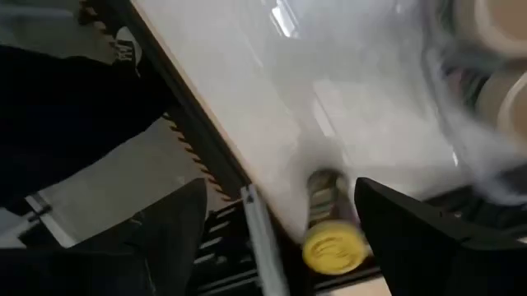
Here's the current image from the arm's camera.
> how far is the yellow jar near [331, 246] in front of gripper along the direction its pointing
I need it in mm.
81 mm in the pointing direction.
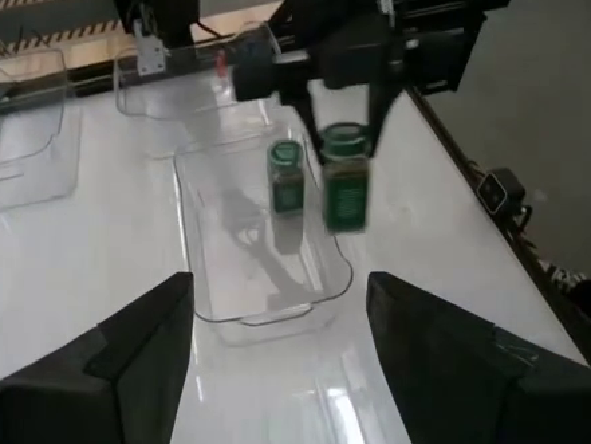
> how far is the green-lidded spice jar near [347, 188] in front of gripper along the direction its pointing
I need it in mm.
295 mm in the pointing direction.
